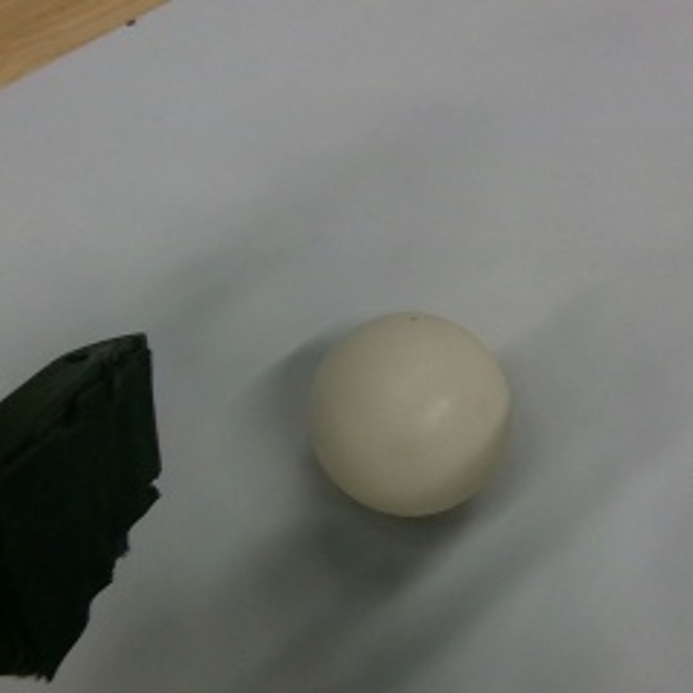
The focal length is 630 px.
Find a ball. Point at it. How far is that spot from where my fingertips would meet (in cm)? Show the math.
Where the fingertips would meet: pixel (425, 388), depth ≈ 11.4 cm
Ball: pixel (408, 405), depth ≈ 10.9 cm
Ahead = object depth − fingertip depth = 10.9 − 11.4 = -0.5 cm
Right of the fingertips ≈ -0.3 cm
Down from the fingertips ≈ 0.3 cm
Straight-line distance = √(ahead² + right² + down²) = √((-0.5)² + (-0.3)² + 0.3²) = 0.7 cm
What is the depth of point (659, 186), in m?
0.17
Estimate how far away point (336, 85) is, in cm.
17.5
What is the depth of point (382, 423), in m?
0.11
